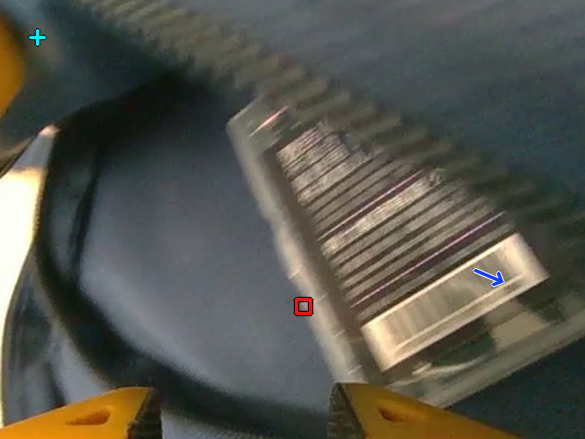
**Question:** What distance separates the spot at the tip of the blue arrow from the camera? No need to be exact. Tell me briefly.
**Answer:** 4 in from the camera.

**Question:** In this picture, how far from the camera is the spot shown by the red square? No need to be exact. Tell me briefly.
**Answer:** Somewhere near 5 in.

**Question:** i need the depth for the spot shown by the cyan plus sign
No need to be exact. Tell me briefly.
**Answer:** The spot shown by the cyan plus sign sits about 4 in away.

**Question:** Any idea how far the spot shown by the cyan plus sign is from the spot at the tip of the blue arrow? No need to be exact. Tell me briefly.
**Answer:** Somewhere around 4 in.

